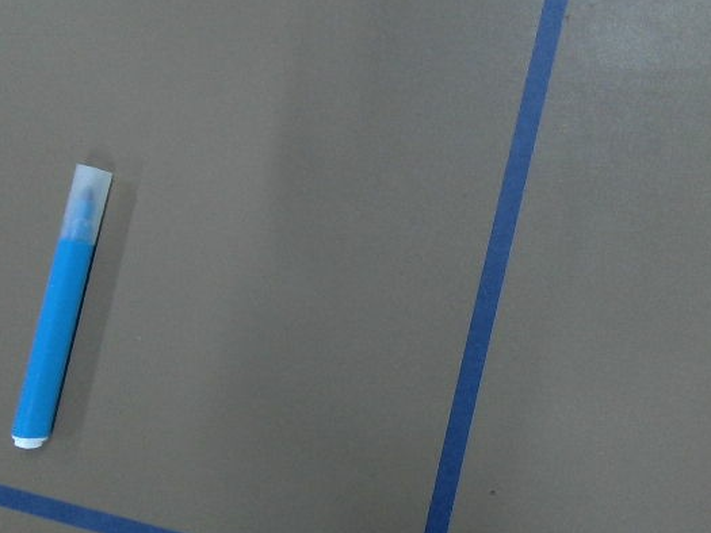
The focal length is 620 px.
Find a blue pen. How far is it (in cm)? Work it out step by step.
Location: (90, 188)
Edges: (27, 447), (94, 167)
Apparent span = √((94 - 27)² + (447 - 167)²) = 288 px
Real span ≈ 13.2 cm
Depth = focal length · real span / apparent span = 620 · 13.2 / 288 = 28.4 cm
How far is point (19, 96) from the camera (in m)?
0.303
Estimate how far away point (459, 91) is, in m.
0.284
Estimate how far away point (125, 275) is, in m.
0.295
